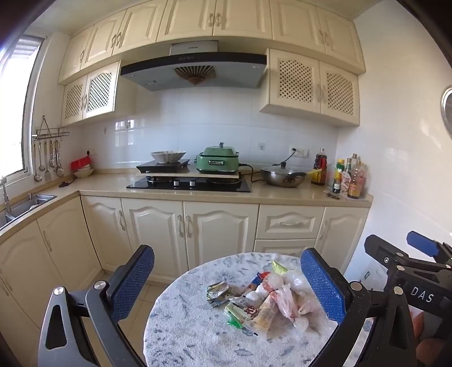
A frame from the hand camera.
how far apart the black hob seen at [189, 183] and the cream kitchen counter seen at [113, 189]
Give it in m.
approx. 0.488 m
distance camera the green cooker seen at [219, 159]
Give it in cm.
approx. 91.3 cm
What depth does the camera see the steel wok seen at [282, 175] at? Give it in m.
approx. 1.013 m
